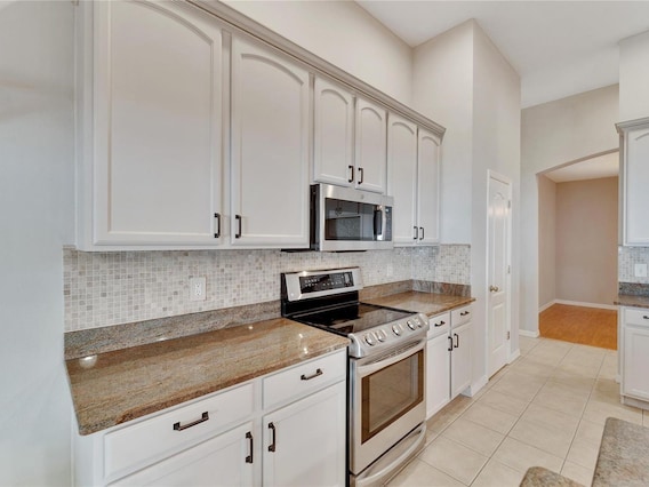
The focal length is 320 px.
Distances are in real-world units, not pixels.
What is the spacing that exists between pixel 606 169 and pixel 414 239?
18.2 ft

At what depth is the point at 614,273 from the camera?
21.3ft

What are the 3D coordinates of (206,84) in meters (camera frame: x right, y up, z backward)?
(-0.54, 0.73, -1.47)

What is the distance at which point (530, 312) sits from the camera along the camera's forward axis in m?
4.73

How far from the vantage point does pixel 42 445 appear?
4.33ft

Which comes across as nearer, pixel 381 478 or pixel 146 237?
pixel 146 237

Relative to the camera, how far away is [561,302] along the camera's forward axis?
283 inches

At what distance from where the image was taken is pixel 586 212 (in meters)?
6.85

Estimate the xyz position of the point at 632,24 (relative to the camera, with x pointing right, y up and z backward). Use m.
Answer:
(2.86, 2.03, -2.93)

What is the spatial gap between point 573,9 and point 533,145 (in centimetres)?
216

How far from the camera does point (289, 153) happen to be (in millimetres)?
1820

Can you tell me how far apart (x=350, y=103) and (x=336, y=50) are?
2.37 ft

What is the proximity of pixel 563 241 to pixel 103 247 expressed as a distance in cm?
866

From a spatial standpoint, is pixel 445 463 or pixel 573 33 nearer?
pixel 445 463

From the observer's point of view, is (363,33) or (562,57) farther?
(562,57)

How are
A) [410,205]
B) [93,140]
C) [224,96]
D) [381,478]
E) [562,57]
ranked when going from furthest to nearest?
[562,57]
[410,205]
[381,478]
[224,96]
[93,140]

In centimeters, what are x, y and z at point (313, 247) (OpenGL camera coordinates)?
(-7, -3, -195)

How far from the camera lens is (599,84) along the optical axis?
4021 mm

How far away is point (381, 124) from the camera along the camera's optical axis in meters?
2.46

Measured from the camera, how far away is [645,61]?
9.93ft

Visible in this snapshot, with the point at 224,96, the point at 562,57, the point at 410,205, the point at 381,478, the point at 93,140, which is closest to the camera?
the point at 93,140

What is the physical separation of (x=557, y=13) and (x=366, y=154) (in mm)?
2319

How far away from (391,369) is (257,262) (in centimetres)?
105
